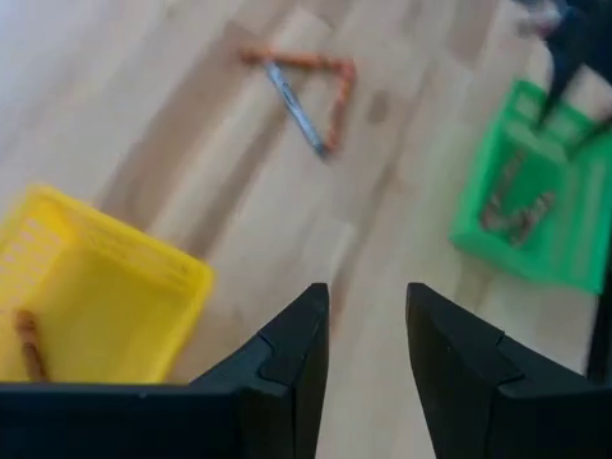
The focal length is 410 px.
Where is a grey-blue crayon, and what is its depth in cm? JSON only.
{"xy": [273, 70], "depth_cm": 34.7}
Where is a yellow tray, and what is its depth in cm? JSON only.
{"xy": [111, 288], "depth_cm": 26.9}
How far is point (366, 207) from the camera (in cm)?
33.6
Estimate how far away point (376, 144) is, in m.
0.356
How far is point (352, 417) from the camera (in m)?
0.288
